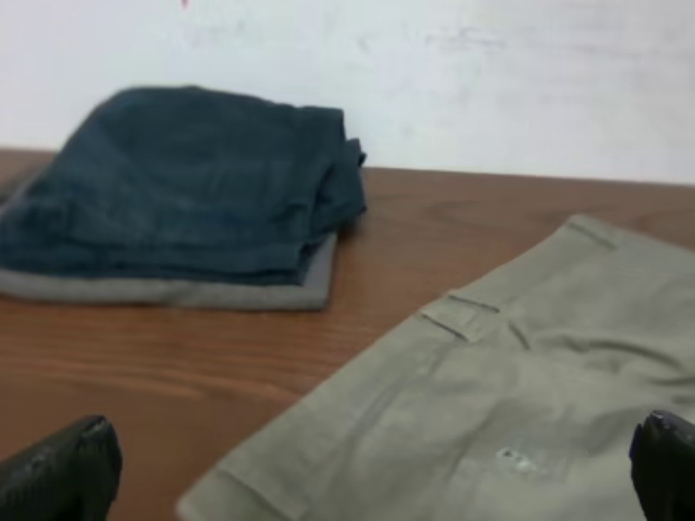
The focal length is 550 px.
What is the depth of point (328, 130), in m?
0.52
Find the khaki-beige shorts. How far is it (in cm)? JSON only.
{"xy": [395, 431], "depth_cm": 29.2}
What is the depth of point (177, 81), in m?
0.56
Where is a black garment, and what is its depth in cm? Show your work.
Location: (197, 189)
Endpoints: (39, 178), (361, 191)
Apparent size = √((361 − 39)² + (191 − 178)²) = 322 px
Real size ≈ 24.4 cm
Distance from the camera = focal length × real size ÷ apparent size = 550 × 24.4 ÷ 322 = 41.7 cm
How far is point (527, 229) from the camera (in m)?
0.51
